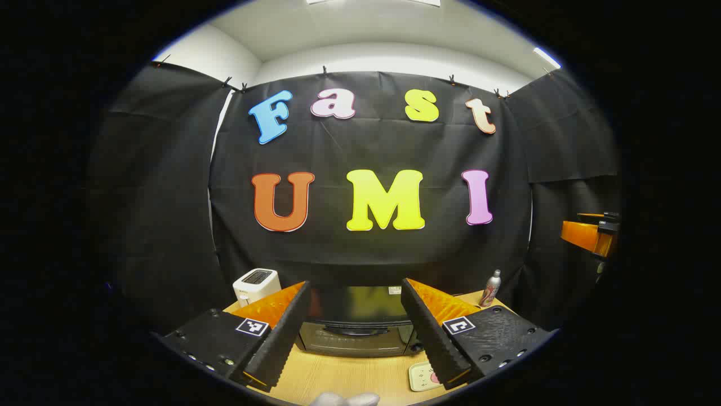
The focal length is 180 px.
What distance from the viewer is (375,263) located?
2.212ft

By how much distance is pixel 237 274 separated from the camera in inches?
25.90

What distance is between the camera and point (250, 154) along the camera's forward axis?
2.309 feet

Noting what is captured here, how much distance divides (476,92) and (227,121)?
1.464 meters

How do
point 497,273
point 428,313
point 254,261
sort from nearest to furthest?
point 428,313
point 497,273
point 254,261

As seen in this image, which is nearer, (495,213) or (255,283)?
(255,283)

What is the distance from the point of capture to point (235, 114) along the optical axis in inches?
27.51

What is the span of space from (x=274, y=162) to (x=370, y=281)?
2.316ft

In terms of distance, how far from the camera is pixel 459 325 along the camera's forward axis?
5.8 cm

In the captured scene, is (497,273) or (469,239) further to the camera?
(469,239)

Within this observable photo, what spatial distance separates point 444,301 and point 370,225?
1.965 feet

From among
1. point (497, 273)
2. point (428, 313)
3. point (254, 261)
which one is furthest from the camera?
point (254, 261)

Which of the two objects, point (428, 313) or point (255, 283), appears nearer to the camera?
point (428, 313)

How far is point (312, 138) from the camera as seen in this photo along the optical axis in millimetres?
727

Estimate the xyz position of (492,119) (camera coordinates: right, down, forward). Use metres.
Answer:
(0.737, -0.554, 0.667)

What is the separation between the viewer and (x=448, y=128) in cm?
74.4

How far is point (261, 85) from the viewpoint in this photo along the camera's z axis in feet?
2.366

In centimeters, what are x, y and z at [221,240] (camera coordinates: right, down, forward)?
(-64.8, 17.4, 65.6)

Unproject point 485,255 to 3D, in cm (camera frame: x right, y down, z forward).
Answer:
(60.5, 25.7, 67.4)

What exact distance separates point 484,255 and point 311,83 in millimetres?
1342

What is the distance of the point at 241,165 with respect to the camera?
2.274ft

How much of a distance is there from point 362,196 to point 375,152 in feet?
0.748

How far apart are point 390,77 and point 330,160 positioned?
670mm
